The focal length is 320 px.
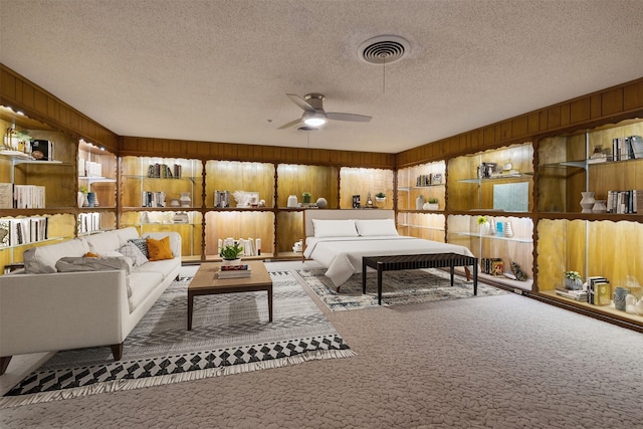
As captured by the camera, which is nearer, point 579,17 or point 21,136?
point 579,17

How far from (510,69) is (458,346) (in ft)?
8.80

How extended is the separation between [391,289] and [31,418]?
3.92 metres

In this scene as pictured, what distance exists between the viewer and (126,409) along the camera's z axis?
6.48 ft

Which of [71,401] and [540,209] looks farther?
[540,209]

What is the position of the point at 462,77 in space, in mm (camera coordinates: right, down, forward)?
(1473, -1426, 3359)

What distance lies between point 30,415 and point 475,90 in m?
4.75

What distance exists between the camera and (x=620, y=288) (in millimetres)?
3689

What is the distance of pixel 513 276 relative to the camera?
17.1ft

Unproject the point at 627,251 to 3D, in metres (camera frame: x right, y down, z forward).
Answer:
(3.74, 0.45, 3.94)

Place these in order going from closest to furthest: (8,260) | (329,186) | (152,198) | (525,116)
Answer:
(8,260) → (525,116) → (152,198) → (329,186)

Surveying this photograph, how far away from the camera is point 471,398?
6.87ft

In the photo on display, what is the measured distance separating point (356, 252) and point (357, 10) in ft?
10.1

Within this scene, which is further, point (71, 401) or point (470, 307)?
point (470, 307)

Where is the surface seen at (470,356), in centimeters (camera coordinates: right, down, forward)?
(124, 118, 267)

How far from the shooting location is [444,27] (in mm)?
2416

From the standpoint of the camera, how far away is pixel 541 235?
4.51 metres

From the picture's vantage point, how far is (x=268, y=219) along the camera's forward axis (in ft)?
24.6

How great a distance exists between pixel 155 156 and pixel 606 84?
7.03m

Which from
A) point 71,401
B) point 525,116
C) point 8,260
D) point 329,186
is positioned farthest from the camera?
point 329,186

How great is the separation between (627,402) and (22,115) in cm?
605

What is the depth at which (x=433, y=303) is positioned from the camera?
407cm

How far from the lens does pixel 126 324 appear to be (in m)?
2.59
